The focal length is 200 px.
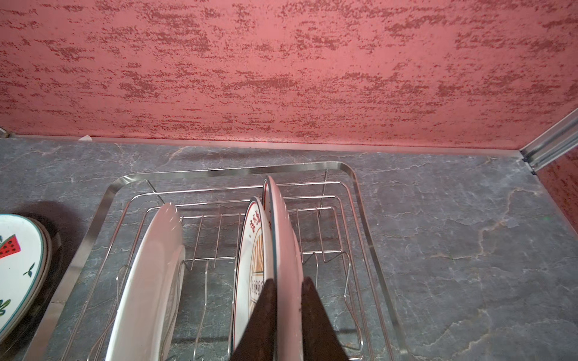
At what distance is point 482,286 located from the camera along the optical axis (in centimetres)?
27.8

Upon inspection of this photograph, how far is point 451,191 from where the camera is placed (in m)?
0.35

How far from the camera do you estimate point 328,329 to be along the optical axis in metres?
0.07

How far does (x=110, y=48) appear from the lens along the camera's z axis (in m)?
0.31

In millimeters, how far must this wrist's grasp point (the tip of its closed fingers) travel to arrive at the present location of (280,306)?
16

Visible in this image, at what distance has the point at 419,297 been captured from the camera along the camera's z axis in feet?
0.90

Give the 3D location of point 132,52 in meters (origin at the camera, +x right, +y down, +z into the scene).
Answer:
(-0.234, -0.176, 0.309)

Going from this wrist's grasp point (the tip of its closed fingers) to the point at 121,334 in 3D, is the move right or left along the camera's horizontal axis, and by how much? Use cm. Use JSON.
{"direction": "left", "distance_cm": 9.4}

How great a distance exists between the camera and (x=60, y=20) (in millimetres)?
280

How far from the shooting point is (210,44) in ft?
0.96

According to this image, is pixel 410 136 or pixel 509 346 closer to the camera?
pixel 509 346

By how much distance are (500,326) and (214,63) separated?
514 mm

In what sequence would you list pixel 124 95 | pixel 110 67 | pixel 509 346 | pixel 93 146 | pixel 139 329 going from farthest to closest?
1. pixel 93 146
2. pixel 124 95
3. pixel 110 67
4. pixel 509 346
5. pixel 139 329

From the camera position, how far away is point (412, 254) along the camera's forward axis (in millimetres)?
304

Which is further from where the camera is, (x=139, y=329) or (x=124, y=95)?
(x=124, y=95)

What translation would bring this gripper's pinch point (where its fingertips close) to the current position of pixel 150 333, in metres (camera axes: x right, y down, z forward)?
(-0.092, 0.052, 0.046)

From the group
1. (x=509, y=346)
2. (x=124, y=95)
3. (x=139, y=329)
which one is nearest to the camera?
(x=139, y=329)

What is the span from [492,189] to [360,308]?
310mm

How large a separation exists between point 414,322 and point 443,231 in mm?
139

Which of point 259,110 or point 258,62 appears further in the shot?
point 259,110

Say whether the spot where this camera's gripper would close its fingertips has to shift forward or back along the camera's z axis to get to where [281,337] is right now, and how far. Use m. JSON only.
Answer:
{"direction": "back", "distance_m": 0.022}

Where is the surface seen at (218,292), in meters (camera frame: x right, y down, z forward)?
(-0.094, 0.153, 0.284)

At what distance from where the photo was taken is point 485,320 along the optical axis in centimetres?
25.8

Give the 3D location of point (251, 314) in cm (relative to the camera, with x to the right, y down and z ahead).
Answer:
(-1.2, 4.7, 7.3)

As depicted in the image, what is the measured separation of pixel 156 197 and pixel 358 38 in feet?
1.33

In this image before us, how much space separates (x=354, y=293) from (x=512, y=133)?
16.95 inches

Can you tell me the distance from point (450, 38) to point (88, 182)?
0.64m
